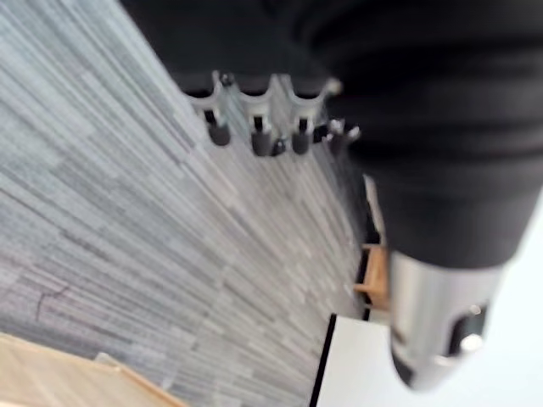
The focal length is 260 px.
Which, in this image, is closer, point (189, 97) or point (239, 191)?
point (189, 97)

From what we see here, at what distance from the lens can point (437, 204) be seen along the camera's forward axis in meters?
0.061

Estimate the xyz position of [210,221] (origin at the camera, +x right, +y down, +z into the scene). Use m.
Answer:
(-0.234, 0.039, 0.878)

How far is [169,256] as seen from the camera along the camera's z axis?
75.5 cm

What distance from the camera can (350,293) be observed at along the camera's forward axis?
1914mm

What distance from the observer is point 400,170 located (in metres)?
0.062

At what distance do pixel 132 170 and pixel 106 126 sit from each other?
0.115 meters

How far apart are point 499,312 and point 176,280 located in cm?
148.2

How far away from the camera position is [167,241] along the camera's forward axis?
2.466 ft

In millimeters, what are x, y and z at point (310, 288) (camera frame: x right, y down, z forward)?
(174, 438, 1426)

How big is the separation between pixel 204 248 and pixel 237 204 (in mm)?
216

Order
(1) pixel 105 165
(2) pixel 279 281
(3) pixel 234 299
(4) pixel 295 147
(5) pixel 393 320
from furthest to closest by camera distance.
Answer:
(2) pixel 279 281, (3) pixel 234 299, (1) pixel 105 165, (4) pixel 295 147, (5) pixel 393 320

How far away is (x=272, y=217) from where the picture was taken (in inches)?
45.25

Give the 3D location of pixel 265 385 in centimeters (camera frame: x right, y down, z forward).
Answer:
(-5.5, 74.6, 108.8)

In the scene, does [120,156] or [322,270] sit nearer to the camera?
[120,156]

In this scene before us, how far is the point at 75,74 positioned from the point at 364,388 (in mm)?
1664

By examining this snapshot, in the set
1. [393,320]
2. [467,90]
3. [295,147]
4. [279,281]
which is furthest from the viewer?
[279,281]

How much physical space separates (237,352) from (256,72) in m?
1.057

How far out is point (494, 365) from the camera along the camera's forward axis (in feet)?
3.687

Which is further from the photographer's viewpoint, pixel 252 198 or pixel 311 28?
pixel 252 198

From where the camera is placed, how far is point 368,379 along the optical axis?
130.7 centimetres

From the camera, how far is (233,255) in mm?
954

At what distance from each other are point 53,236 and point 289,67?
664 millimetres
